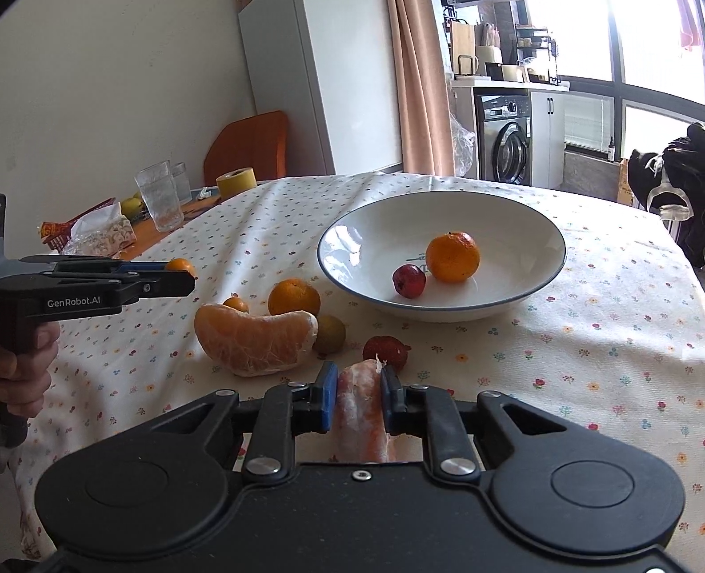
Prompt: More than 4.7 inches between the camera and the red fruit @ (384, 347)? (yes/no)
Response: Yes

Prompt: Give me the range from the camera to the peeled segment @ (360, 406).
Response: 11.6 centimetres

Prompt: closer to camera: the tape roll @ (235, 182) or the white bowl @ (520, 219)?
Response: The white bowl

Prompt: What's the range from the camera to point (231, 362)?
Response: 20.7 centimetres

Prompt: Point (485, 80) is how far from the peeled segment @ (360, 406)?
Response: 173.4 centimetres

